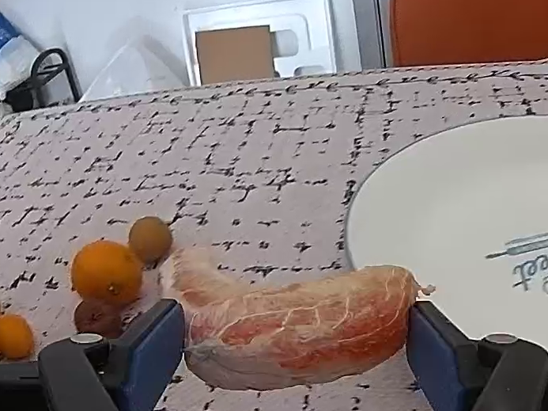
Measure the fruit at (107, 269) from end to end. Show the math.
True size ~ 3.2 cm
Edge pixels: (100, 300), (115, 242)
Size in the image = sqrt((115 - 100)**2 + (300 - 242)**2) = 60 px
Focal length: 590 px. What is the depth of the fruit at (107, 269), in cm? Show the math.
Depth = focal length * true size / size in the image = 590 * 3.2 / 60 = 31.5 cm
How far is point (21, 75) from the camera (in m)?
1.852
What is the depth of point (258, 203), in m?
0.380
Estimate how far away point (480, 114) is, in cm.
43.1
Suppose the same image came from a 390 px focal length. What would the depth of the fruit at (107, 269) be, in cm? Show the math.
Depth = focal length * true size / size in the image = 390 * 3.2 / 60 = 20.8 cm
